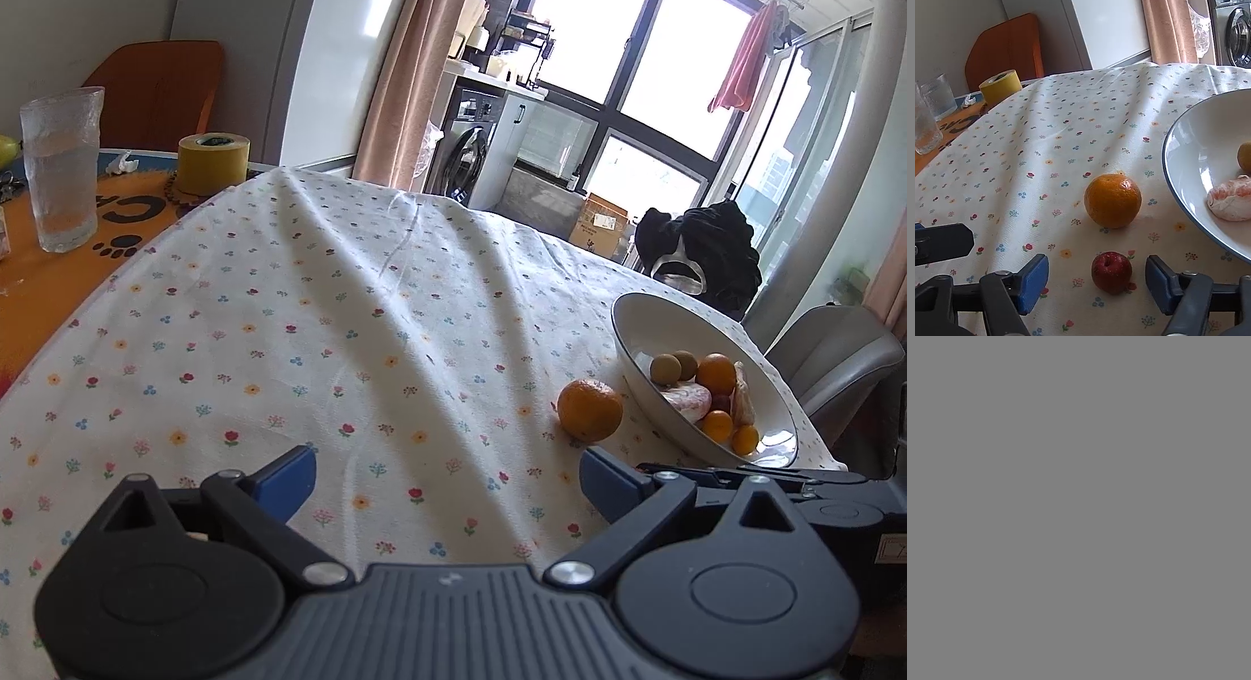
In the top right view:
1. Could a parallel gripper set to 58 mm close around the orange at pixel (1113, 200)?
yes
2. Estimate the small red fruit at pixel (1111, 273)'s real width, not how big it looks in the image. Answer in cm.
2.3 cm
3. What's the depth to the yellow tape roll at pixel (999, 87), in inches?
18.5 in
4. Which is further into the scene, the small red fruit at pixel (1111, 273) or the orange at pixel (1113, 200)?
the orange
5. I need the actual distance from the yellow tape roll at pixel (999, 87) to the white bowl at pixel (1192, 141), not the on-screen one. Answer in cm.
39.9 cm
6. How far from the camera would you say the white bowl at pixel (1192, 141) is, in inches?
8.1 in
